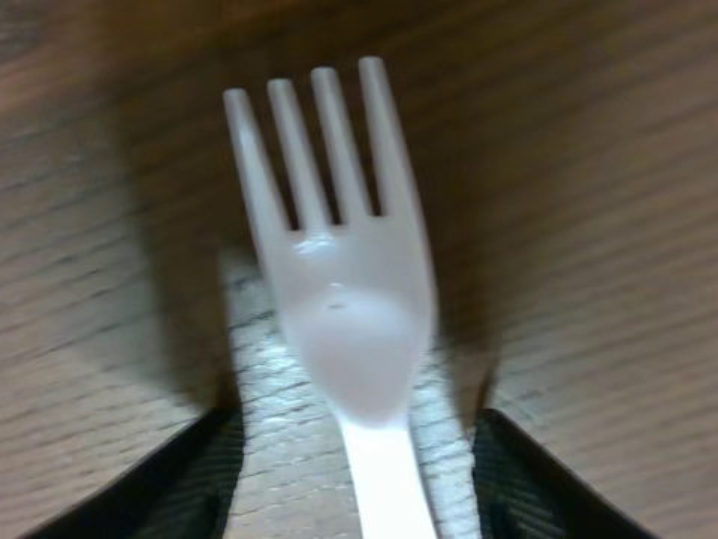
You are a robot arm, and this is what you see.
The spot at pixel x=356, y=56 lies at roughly 0.066 m from the camera.
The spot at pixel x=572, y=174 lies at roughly 0.075 m from the camera.
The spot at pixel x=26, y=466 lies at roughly 0.100 m from the camera.
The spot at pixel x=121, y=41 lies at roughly 0.063 m from the camera.
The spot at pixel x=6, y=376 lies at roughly 0.088 m from the camera.
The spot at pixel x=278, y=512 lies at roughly 0.110 m from the camera.
